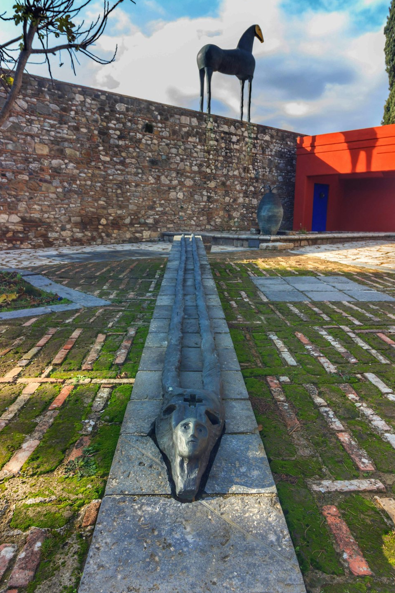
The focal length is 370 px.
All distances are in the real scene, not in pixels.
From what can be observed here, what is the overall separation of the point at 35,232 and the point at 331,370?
28.3 ft

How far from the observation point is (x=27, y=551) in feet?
4.23

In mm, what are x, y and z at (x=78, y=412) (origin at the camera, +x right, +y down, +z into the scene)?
(-682, 669, 2133)

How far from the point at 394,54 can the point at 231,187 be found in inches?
399

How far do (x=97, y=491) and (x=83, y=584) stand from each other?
44 cm

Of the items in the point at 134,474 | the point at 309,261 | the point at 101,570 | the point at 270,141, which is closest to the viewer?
the point at 101,570

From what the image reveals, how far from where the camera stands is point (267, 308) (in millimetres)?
4219

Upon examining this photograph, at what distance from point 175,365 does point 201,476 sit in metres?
0.85

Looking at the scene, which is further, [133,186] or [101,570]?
[133,186]

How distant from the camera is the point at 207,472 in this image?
5.18 ft

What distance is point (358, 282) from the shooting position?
5.56m

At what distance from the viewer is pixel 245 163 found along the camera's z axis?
1361cm

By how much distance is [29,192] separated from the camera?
9110mm

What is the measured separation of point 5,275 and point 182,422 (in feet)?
16.0

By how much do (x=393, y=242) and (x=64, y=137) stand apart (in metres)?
10.4

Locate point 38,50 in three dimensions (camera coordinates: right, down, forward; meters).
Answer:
(-2.01, -3.09, 4.62)

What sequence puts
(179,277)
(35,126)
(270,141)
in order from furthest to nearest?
(270,141), (35,126), (179,277)

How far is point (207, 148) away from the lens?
40.8ft

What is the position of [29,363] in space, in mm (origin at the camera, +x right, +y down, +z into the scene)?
(-1255, 500, 2757)

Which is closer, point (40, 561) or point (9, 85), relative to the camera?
point (40, 561)

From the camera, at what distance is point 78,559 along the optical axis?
1258 millimetres

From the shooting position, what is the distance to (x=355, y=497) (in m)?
1.58

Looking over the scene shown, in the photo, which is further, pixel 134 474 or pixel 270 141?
pixel 270 141
